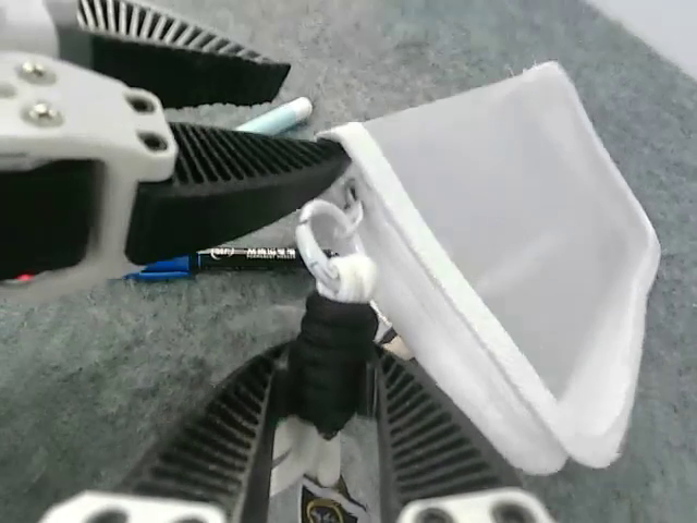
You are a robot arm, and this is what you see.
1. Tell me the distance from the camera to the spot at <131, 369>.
around 0.218 m
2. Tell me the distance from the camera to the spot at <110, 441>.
around 0.205 m
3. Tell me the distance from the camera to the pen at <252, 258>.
around 0.247 m
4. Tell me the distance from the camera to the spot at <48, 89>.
around 0.088 m
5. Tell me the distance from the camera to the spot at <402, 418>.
around 0.100 m
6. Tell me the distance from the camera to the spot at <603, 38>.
around 0.382 m
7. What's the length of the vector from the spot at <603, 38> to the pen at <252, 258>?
around 0.327 m
